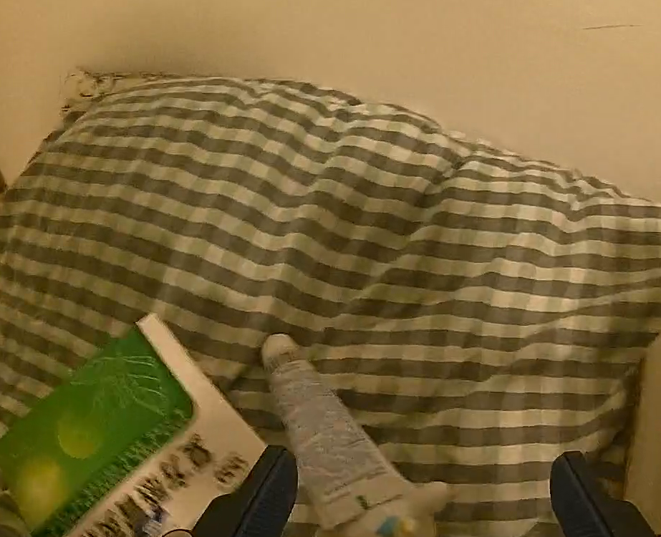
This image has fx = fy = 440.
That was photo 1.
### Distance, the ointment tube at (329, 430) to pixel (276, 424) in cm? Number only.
5.2

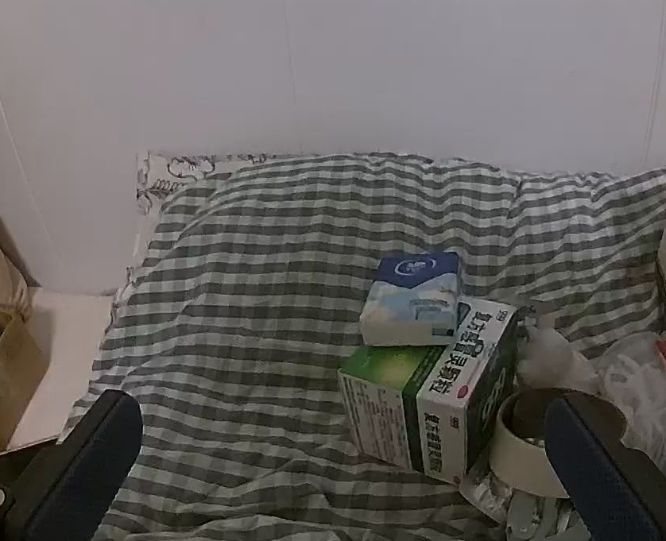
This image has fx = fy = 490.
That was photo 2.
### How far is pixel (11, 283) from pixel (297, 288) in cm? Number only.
49.8

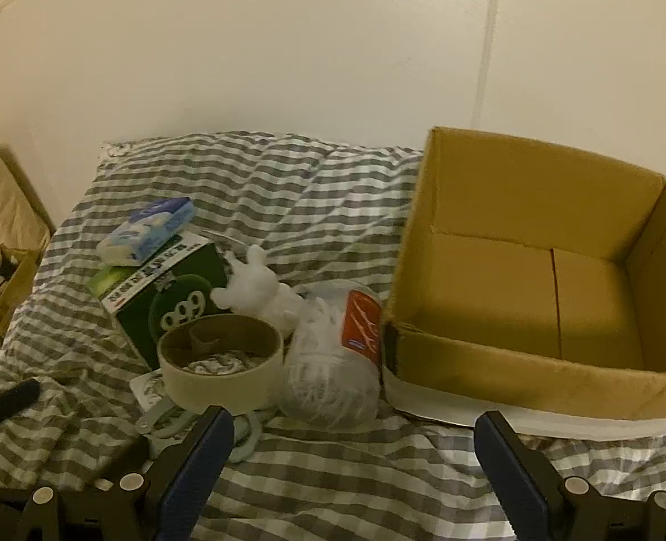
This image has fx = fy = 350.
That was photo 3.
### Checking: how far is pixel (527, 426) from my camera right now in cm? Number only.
15.6

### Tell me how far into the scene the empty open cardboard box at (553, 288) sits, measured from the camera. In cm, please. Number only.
24.7

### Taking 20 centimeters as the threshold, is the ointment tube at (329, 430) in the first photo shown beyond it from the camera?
nope

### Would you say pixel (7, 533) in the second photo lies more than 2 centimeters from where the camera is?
yep

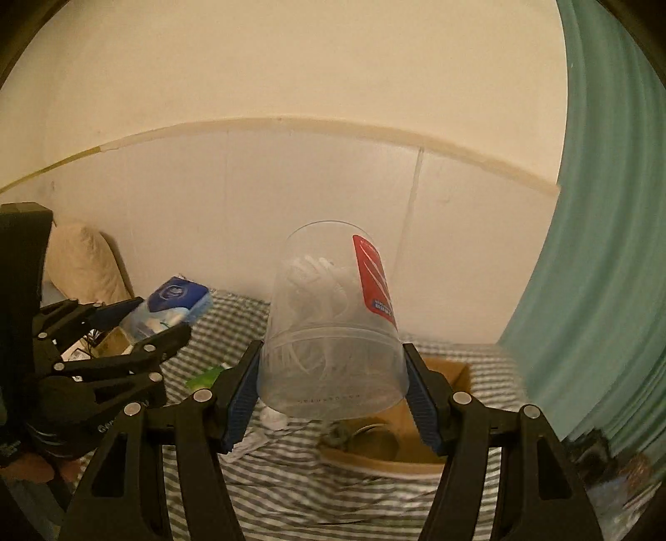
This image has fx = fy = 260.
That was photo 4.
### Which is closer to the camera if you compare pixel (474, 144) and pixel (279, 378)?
pixel (279, 378)

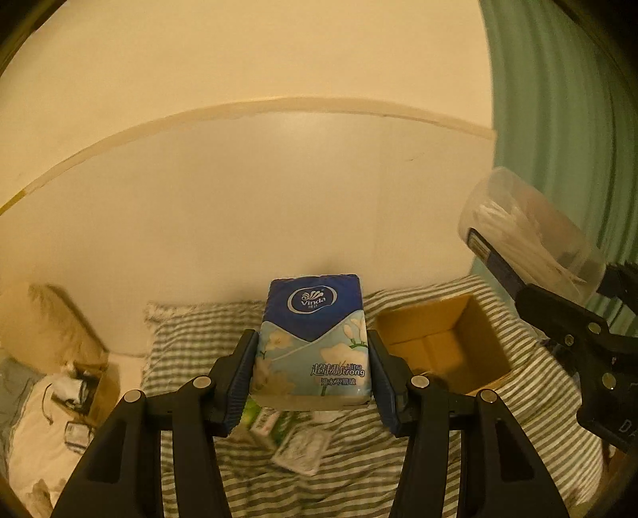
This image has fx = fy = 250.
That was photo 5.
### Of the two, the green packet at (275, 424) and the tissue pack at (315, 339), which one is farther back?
green packet

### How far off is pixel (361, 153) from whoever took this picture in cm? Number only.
41.3

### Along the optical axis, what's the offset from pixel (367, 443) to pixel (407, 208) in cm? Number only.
17.5

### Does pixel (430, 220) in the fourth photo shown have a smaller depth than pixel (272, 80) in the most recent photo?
nope

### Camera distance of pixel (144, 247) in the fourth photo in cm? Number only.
62.3

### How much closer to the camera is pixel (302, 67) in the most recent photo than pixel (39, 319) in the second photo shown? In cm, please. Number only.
29.8

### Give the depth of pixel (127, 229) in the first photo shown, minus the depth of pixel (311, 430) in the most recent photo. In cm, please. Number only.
-11.2

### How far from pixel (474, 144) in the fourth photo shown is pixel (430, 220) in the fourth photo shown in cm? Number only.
17.2

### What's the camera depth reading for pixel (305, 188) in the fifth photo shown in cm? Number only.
43.7

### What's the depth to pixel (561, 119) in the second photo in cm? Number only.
44.0

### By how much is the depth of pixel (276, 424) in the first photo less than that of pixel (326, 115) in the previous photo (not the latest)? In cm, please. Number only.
19.7

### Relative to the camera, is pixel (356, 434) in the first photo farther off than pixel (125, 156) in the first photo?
nope

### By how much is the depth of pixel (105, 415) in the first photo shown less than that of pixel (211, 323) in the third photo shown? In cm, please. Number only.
10.3

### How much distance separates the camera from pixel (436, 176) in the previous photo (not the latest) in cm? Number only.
41.0

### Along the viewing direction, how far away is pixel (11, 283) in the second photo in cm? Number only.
59.9

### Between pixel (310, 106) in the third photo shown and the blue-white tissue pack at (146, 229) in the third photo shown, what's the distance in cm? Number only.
26.7

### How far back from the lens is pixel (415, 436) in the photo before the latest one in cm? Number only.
37.1

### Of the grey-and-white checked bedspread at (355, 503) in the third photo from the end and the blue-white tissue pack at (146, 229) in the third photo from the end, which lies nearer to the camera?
grey-and-white checked bedspread

